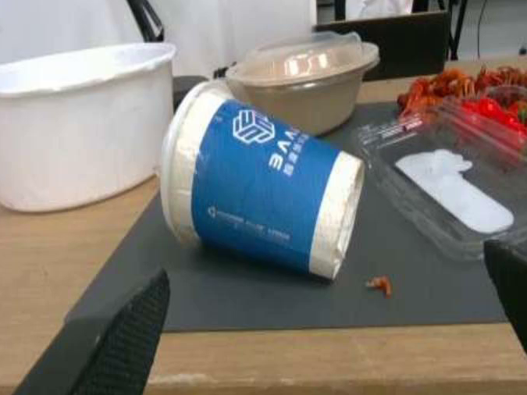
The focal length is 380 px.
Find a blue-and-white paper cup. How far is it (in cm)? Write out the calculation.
Pixel: (252, 186)
Endpoints: (162, 153), (358, 201)
Apparent span = √((358 − 162)² + (201 − 153)²) = 202 px
True span ≈ 13.1 cm
Depth = focal length × true span ÷ apparent span = 380 × 13.1 ÷ 202 = 24.6 cm
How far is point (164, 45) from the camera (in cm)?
46.2
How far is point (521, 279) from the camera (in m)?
0.099
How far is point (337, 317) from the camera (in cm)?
21.8
